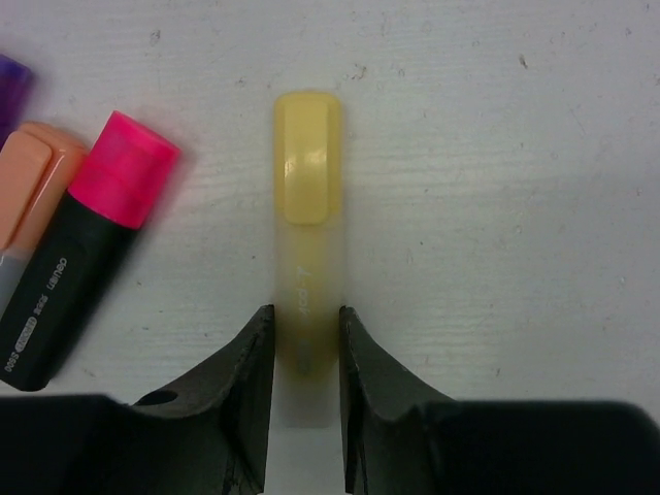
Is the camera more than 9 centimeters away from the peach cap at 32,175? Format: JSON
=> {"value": true}
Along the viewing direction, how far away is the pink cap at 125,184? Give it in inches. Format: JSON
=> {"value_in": 5.3}
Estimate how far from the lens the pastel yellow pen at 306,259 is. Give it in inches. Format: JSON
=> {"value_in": 5.6}
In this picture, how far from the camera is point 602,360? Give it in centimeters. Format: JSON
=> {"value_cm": 15.2}
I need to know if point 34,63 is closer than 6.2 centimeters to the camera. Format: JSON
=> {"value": false}
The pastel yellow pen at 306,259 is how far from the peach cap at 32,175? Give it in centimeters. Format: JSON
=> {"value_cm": 9.5}
